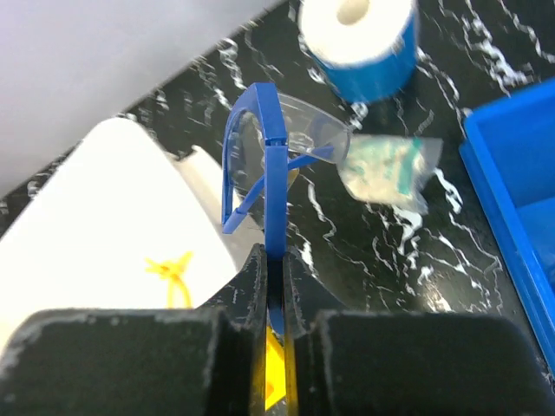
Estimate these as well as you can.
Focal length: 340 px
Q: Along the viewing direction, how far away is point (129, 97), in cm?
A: around 54.8cm
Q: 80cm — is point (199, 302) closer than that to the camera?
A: yes
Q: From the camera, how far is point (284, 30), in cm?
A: around 47.2cm
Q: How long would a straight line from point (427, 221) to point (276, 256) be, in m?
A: around 0.300m
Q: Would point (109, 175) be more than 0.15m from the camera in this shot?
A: yes
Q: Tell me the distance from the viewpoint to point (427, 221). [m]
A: around 0.375m
